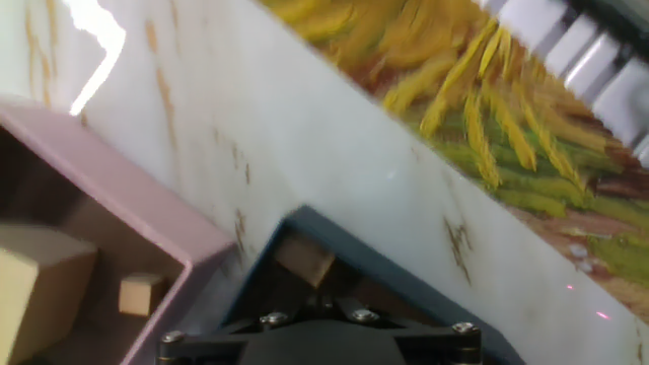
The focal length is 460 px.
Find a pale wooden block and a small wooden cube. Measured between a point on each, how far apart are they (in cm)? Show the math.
Pale wooden block: at (46, 259), depth ≈ 25.8 cm
Small wooden cube: at (143, 288), depth ≈ 28.0 cm
Difference across the image ≈ 5.1 cm
Depth difference = 28.0 - 25.8 = 2.2 cm
Distance = sqrt(difference across the image^2 + depth difference^2) = sqrt(5.1^2 + 2.2^2) = 5.6 cm
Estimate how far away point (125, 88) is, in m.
0.300
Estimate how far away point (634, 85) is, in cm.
27.4
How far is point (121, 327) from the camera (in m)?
0.305
